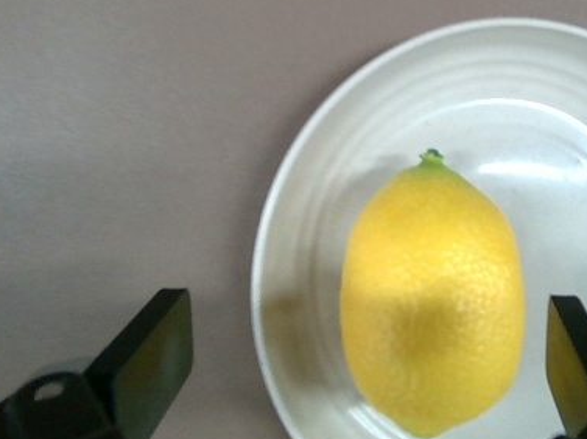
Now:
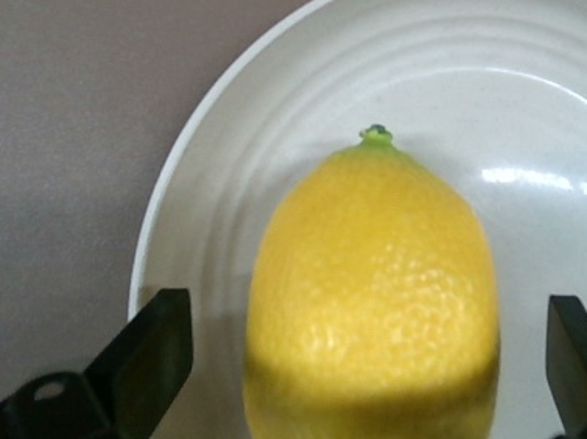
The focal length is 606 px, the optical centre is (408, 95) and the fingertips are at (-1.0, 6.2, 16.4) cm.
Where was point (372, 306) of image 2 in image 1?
[444, 286]
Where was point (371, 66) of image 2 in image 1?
[422, 98]
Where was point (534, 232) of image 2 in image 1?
[542, 222]
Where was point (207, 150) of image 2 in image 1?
[301, 165]
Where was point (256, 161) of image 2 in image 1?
[334, 171]
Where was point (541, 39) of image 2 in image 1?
[552, 78]
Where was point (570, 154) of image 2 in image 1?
[570, 164]
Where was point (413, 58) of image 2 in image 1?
[454, 91]
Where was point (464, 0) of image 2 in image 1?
[496, 49]
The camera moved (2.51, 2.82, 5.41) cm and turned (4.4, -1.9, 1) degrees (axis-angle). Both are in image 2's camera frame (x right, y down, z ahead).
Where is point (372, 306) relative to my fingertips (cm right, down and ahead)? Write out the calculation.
Same point in image 1: (444, 286)
Lens distortion: small
With the camera's turn undone = (444, 286) rotated by (-4.4, 1.9, -1) degrees = (469, 338)
Parallax in x = 469 - 372 = 97 px
Pixels from centre = 469 - 408 = 61 px
Depth = (focal length * move right - pixels from centre * move ahead) / parallax = (606 * 2.51 - 61 * 5.41) / 97 = (1521.06 - 330.01) / 97 = 1191.05 / 97 = 12.3 cm
Right of the camera = (x - centre x) * depth / focal length = (372 - 408) * 12.3 / 606 = -0.7 cm
Down from the camera = (y - centre y) * depth / focal length = (306 - 95) * 12.3 / 606 = 4.3 cm
From the fingertips = (right, down, depth) - fingertips = (-0.7, 4.3, 12.3) - (-1.0, 6.2, 16.4) = (0.3, -1.9, -4.1) cm
Between the fingers? no
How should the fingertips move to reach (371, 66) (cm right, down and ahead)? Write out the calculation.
Same point in image 1: (422, 98)
Lens distortion: small
With the camera's turn undone = (422, 98) rotated by (-4.4, 1.9, -1) degrees = (443, 144)
Parallax in y = 144 - 66 = 78 px
Pixels from centre = 144 - 95 = 49 px
Depth = (focal length * move down - pixels from centre * move ahead) / parallax = (606 * 2.82 - 49 * 5.41) / 78 = (1708.92 - 265.09) / 78 = 1443.83 / 78 = 18.5 cm
Right of the camera = (x - centre x) * depth / focal length = (371 - 408) * 18.5 / 606 = -1.1 cm
Down from the camera = (y - centre y) * depth / focal length = (66 - 95) * 18.5 / 606 = -0.9 cm
From the fingertips = (right, down, depth) - fingertips = (-1.1, -0.9, 18.5) - (-1.0, 6.2, 16.4) = (-0.1, -7.1, 2.1) cm
Between the fingers? no
